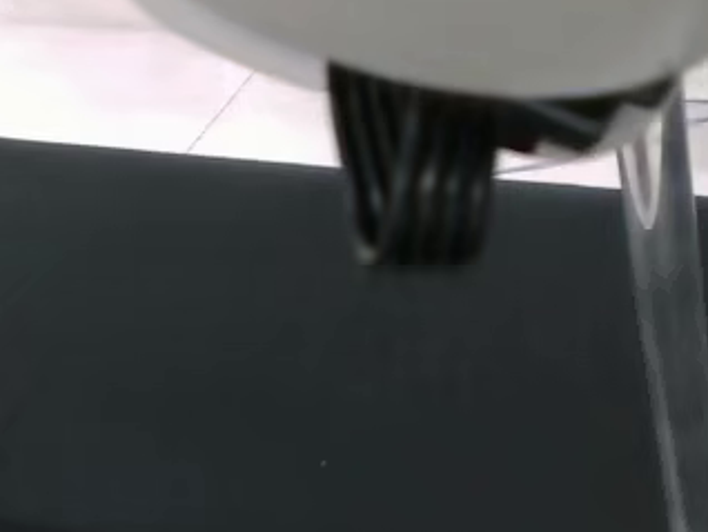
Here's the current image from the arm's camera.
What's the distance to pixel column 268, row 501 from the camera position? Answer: 60.8 cm
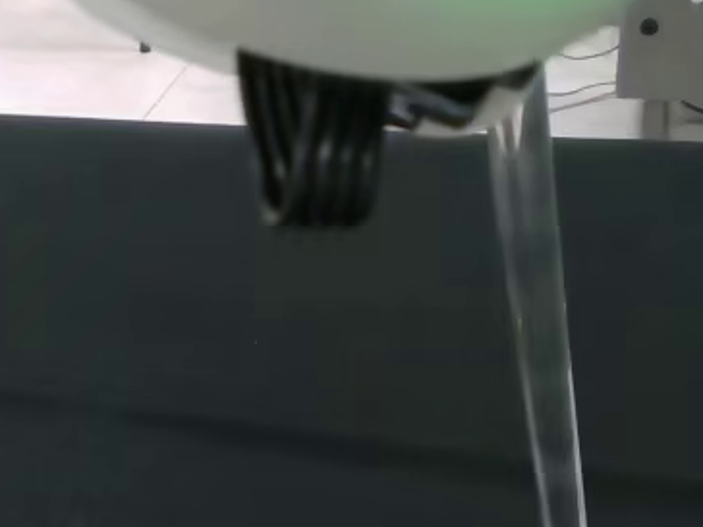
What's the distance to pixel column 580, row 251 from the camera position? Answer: 74.5 cm
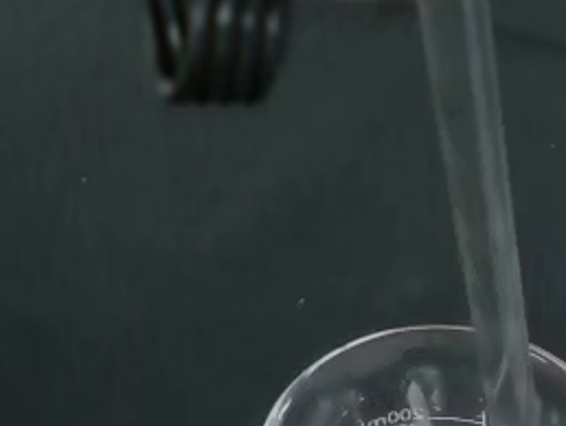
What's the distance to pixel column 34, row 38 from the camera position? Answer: 52.3 cm
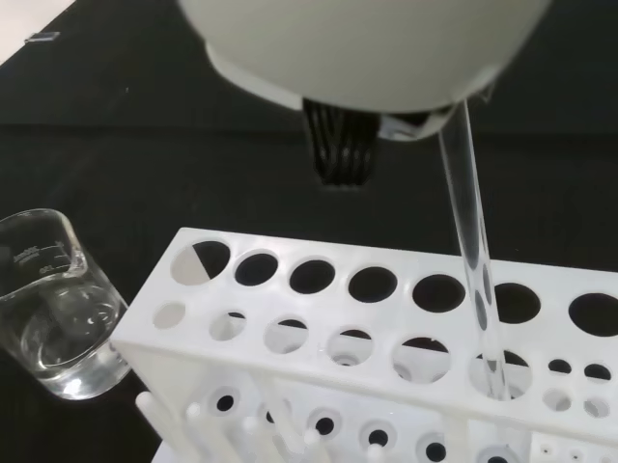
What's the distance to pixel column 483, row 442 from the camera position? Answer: 28.2 cm
